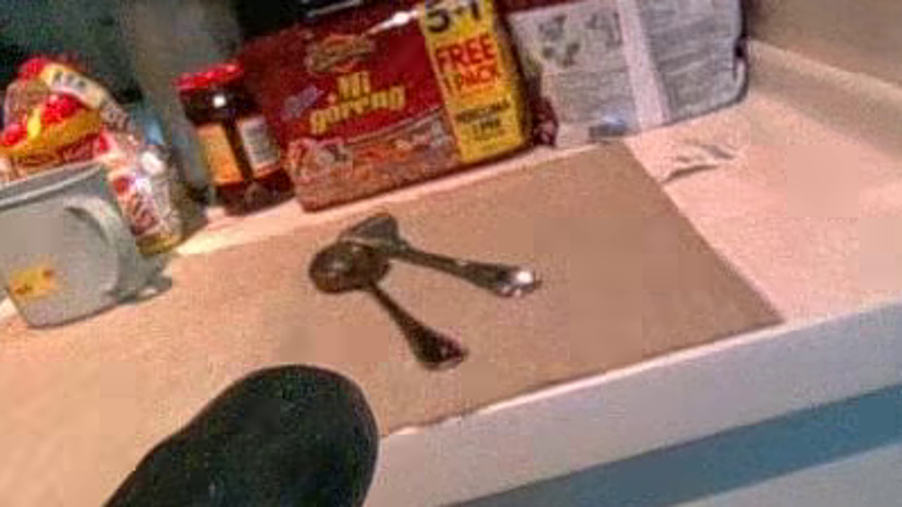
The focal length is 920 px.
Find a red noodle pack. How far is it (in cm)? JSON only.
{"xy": [376, 87], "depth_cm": 63.7}
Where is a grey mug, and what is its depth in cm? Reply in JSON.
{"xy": [50, 245], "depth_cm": 53.9}
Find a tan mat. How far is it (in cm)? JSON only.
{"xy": [604, 281], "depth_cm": 41.8}
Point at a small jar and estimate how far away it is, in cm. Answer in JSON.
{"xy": [218, 136], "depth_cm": 69.3}
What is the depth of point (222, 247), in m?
0.64
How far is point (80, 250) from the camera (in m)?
0.55
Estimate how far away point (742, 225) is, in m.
0.44
